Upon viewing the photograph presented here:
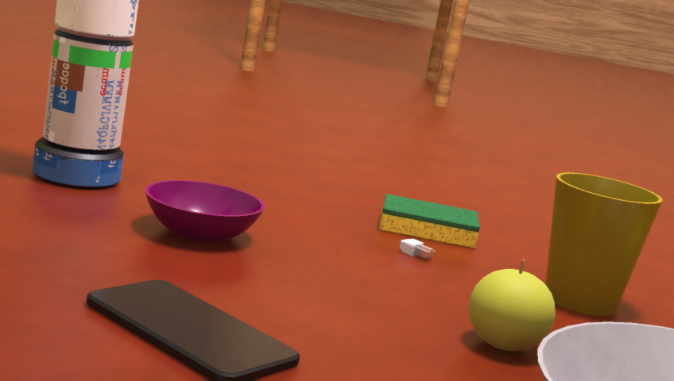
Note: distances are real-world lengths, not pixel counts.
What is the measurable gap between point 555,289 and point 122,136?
574 mm

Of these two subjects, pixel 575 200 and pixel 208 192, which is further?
pixel 208 192

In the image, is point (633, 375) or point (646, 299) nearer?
point (633, 375)

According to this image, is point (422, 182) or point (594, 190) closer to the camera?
point (594, 190)

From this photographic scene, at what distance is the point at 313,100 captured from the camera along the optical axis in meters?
1.733

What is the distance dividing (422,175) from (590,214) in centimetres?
46.7

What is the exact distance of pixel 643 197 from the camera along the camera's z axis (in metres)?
0.899

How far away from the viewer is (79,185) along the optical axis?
95.8 centimetres

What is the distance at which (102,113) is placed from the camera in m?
0.952

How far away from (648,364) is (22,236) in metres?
0.490

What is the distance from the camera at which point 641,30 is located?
12.855ft

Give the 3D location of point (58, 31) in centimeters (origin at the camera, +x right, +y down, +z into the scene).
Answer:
(-26.1, -14.9, 94.5)

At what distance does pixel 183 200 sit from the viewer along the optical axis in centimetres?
92.6

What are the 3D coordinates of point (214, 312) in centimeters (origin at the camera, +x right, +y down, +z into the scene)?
(-8.5, 8.5, 70.3)

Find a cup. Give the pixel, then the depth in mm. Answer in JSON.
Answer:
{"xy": [596, 240], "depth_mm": 850}

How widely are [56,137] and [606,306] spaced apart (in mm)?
528

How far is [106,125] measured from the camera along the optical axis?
959mm

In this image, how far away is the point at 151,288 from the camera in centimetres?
72.5

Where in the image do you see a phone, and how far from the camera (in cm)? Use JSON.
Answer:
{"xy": [193, 331], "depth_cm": 66.4}
